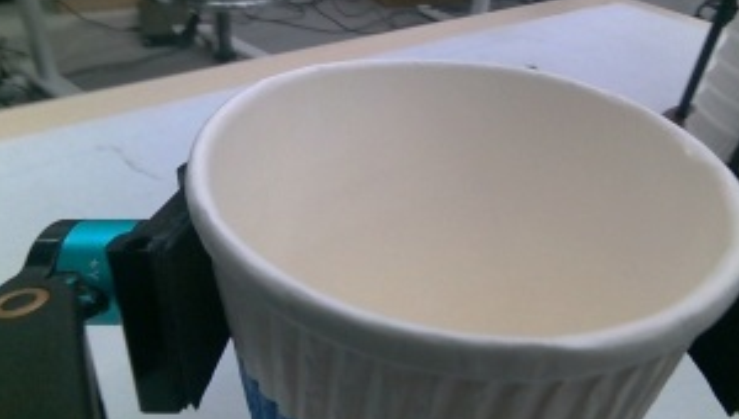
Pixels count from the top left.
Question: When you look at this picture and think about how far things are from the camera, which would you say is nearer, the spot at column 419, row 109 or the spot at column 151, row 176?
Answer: The spot at column 419, row 109.

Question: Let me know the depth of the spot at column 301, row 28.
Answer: 2176 millimeters.

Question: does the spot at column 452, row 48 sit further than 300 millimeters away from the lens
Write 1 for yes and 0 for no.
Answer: 1

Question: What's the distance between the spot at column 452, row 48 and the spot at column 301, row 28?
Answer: 1914 millimeters.

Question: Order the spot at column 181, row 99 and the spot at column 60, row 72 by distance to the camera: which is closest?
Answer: The spot at column 181, row 99.

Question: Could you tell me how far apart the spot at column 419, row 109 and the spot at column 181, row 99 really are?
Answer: 274 millimeters.

